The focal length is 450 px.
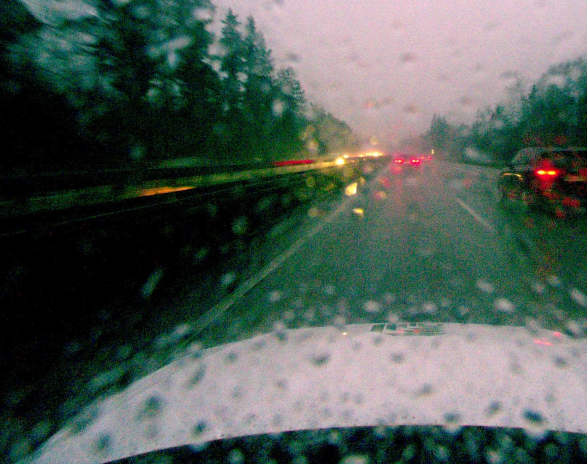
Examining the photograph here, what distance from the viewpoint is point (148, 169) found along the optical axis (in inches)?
295

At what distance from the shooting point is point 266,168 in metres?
13.8

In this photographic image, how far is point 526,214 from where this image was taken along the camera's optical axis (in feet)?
28.2

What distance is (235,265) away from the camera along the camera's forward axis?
7027 mm

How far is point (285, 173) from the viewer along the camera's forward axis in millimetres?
16277

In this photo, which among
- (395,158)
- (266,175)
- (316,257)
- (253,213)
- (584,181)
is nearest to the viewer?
(316,257)

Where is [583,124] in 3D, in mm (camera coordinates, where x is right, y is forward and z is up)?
(5818, 7869, 2048)

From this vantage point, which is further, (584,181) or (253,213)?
(253,213)

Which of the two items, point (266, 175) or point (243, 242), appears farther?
point (266, 175)

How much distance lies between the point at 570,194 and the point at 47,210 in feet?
28.1

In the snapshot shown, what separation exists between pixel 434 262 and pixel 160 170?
450cm

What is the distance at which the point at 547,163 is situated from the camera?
27.0ft

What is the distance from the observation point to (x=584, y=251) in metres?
8.04

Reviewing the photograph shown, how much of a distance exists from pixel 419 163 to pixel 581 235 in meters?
20.9

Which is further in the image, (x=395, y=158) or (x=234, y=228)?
(x=395, y=158)

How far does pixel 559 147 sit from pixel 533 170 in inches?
31.8

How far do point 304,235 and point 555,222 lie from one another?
201 inches

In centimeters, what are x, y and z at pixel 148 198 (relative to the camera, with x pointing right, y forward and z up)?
(-223, 798, 59)

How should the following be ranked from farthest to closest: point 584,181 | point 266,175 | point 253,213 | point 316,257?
point 266,175 → point 253,213 → point 584,181 → point 316,257

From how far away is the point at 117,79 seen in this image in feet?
170

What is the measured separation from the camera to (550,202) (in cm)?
836

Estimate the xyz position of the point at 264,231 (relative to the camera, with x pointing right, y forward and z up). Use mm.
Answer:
(-509, 9452, 37)

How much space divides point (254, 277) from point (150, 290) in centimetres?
119
